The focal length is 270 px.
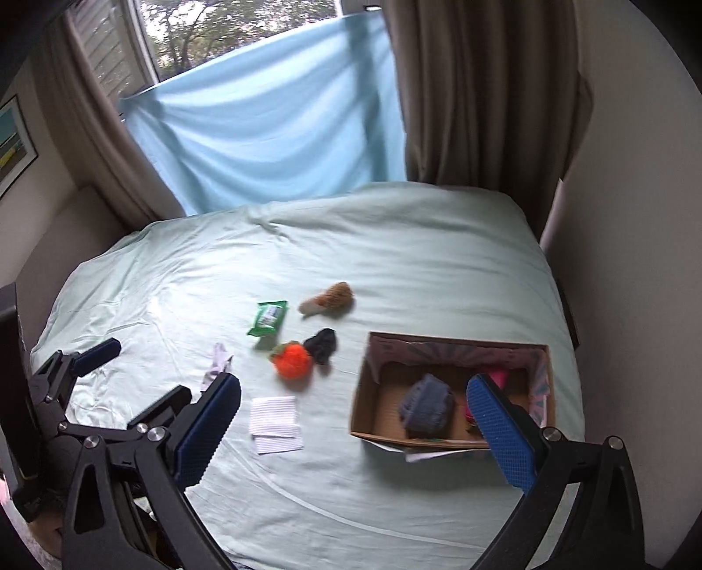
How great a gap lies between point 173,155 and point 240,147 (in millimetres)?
386

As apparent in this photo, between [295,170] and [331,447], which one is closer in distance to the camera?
[331,447]

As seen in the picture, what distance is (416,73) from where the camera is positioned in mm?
463

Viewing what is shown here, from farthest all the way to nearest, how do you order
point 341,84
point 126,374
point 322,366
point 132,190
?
point 132,190 → point 341,84 → point 126,374 → point 322,366

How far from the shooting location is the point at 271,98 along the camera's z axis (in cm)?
73.6

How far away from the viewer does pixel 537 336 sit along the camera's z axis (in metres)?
0.44

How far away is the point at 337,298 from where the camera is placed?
56.5 cm

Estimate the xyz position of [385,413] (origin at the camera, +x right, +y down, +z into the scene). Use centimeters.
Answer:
(6.0, 19.9, 43.0)

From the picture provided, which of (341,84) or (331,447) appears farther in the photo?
(341,84)

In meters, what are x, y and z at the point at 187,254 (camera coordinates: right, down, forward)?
(-0.572, -0.154, 0.808)

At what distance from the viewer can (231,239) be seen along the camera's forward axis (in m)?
0.80

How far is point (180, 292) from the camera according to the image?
70.8 centimetres

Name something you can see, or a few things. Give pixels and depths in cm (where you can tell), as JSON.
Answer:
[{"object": "grey cloth", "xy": [216, 364], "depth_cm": 55.4}, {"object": "wall", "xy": [636, 263]}, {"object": "orange plush fruit", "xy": [293, 361], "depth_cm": 48.4}, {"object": "white folded cloth", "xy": [274, 423], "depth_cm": 46.4}, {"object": "brown plush", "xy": [329, 299], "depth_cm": 56.3}, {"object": "green packet", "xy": [268, 318], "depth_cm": 56.0}]

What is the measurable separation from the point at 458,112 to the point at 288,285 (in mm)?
648

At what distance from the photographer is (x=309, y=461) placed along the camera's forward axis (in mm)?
415

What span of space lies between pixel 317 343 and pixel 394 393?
17.8 cm

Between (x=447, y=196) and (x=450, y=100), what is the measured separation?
10.79 inches

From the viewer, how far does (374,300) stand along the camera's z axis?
577 millimetres
